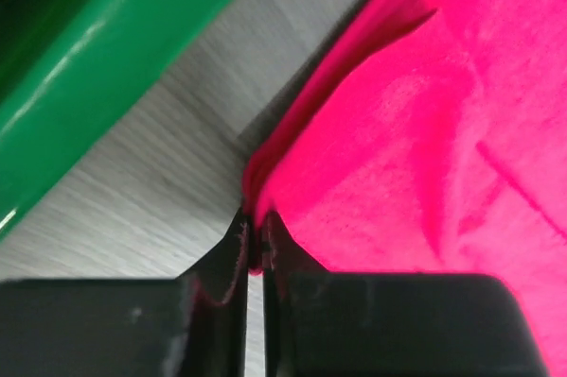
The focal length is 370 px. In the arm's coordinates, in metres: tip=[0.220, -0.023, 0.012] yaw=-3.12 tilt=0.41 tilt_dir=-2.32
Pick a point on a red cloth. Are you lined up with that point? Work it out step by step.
Red cloth: pixel (418, 155)
Where the gripper would land: (258, 217)
Error right in the picture ≈ 0.066 m
Error up in the picture ≈ 0.021 m
Picture right, in the arm's axes = (cos(yaw), sin(yaw)) = (cos(-3.12), sin(-3.12)) = (-1.000, -0.022)
Picture up, in the arm's axes = (-sin(yaw), cos(yaw)) = (0.022, -1.000)
Move = error right × picture right + error up × picture up = 0.066 × (-1.000, -0.022) + 0.021 × (0.022, -1.000) = (-0.066, -0.022) m
Target = tip + move = (0.220, -0.023) + (-0.066, -0.022) = (0.154, -0.045) m
Distance to move = √((-0.066)² + (-0.022)²) = 0.070 m
Lined up (within 0.02 m)? 0.070 ≥ 0.02, so no
